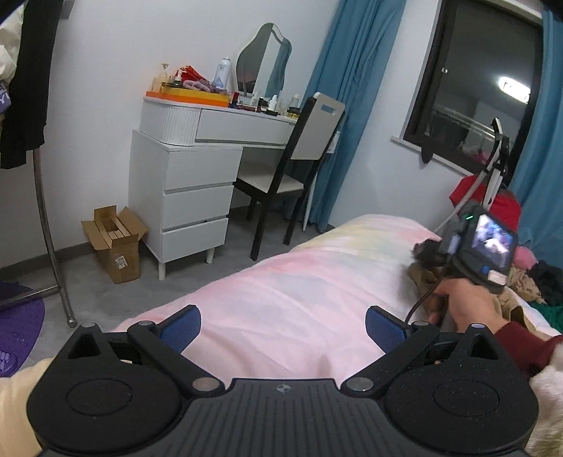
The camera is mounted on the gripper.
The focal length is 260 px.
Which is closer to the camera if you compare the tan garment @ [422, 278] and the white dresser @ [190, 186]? the tan garment
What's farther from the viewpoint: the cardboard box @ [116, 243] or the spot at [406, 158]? the spot at [406, 158]
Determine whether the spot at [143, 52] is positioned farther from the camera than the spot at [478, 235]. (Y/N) Y
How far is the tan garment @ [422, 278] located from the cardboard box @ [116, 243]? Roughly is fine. 106 centimetres
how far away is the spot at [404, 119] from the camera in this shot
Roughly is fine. 147 centimetres
